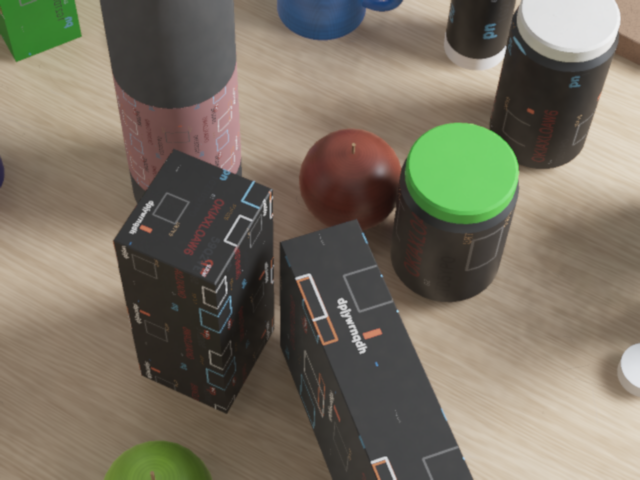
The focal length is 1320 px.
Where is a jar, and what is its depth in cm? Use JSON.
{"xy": [553, 78], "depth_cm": 96.7}
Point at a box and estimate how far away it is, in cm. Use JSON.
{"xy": [199, 278], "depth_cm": 79.3}
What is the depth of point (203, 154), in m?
0.954
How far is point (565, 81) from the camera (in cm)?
96.8
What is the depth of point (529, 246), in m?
1.032
